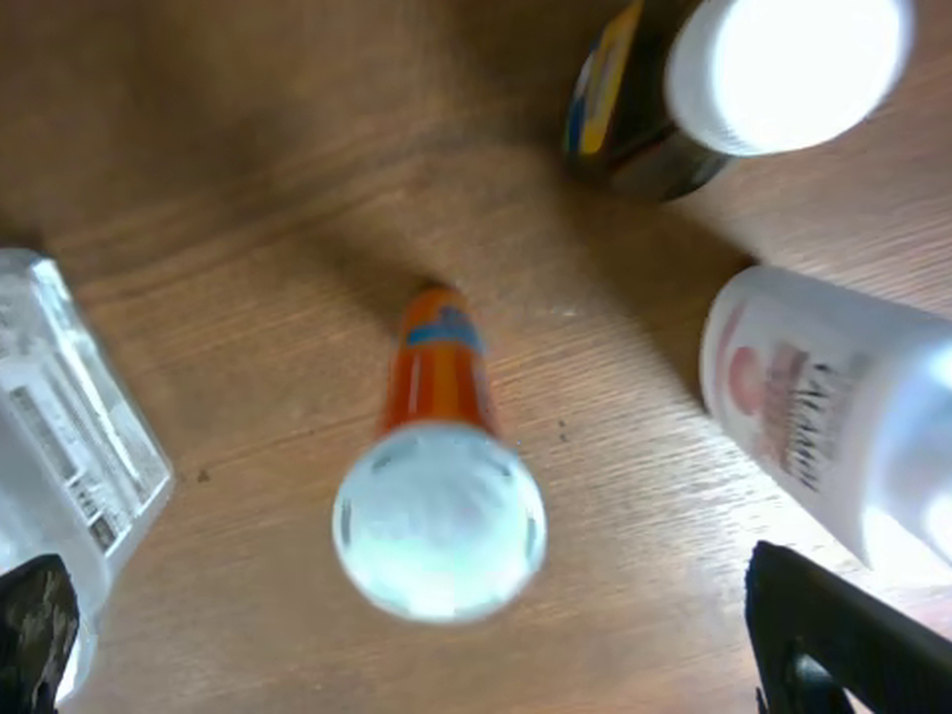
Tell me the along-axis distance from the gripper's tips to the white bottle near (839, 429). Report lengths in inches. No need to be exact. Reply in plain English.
Projected onto the approach axis, the distance from the fingertips to the white bottle near (839, 429) comes to 2 inches.
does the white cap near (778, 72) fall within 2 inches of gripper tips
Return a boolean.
False
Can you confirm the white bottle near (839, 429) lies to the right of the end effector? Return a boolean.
True
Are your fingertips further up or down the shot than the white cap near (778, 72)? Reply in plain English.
The fingertips are further down in the shot.
